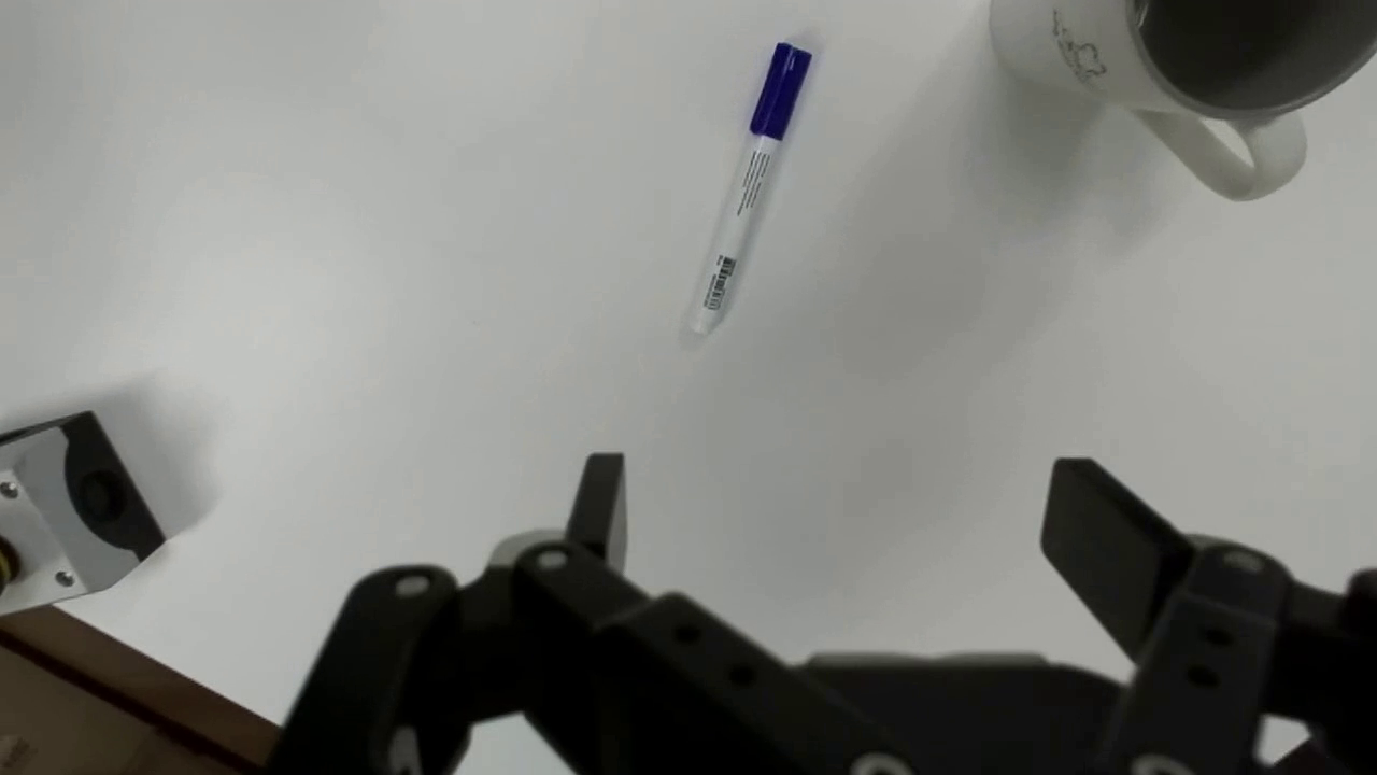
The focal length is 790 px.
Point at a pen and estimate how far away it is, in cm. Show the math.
Location: (791, 60)
Opposite edges: (700, 335), (795, 47)
Size in the image = √((795 - 700)² + (335 - 47)²) = 303 px
True size ≈ 13.4 cm
Depth = focal length · true size / size in the image = 790 · 13.4 / 303 = 34.9 cm
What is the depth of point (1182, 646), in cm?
9.0
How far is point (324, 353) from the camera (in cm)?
39.3
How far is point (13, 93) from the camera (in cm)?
34.7
